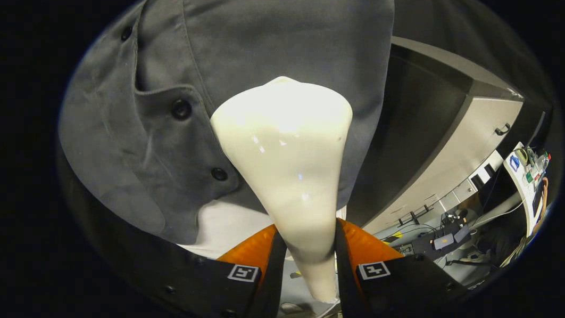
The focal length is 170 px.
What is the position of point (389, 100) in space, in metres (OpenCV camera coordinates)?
(0.112, -0.071, 0.150)

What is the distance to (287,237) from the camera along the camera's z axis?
11.5 centimetres

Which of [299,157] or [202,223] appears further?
[202,223]

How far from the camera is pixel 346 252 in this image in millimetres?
86

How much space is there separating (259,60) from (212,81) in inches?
1.57

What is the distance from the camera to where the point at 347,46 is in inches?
4.07

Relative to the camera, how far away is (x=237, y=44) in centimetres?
9.6

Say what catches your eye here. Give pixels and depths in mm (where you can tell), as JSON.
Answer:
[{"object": "cream garment steamer", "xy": [286, 168], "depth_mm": 114}, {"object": "grey shirt", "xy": [262, 45], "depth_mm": 99}, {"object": "floor", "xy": [473, 275]}]

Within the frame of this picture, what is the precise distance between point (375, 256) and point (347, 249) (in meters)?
0.019

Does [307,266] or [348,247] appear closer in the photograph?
[348,247]

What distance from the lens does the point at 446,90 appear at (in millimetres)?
80

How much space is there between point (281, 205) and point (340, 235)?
5.0cm

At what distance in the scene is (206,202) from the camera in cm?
20.1

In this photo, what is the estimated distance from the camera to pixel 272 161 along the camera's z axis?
114 mm

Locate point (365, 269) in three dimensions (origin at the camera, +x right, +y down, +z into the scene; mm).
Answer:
(36, 61, 60)

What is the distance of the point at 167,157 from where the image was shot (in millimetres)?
143

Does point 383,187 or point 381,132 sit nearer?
point 381,132

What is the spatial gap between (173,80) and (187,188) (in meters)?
0.132
